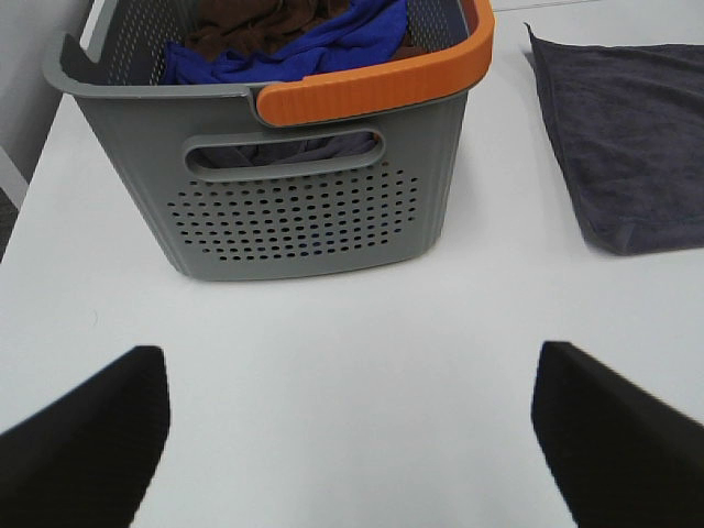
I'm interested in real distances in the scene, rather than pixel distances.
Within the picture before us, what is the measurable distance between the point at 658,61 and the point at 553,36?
0.12 meters

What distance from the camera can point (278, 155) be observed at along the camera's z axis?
465 mm

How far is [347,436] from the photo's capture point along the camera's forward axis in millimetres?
356

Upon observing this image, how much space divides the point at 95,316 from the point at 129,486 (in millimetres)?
361

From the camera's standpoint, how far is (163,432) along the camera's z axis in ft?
0.38

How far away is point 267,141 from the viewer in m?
0.31

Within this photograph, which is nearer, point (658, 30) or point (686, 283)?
point (686, 283)

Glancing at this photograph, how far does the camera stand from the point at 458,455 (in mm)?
345

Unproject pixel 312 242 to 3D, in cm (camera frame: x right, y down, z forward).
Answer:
(-2.7, 0.2, 39.6)

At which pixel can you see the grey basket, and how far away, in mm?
[297,209], 368 mm

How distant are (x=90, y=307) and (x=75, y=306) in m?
0.01

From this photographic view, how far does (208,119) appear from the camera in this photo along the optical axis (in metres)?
0.30

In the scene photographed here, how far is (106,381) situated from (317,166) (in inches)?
9.72

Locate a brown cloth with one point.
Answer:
[264,17]

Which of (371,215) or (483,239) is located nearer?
(371,215)

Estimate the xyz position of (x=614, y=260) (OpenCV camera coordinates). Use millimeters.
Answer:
(212, 16, 438)

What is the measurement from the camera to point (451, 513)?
0.32 meters

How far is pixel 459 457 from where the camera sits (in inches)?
13.55

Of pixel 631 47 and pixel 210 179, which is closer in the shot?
pixel 210 179

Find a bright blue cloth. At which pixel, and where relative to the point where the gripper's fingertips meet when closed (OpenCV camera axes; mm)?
[308,44], offset (-42, -233, 439)
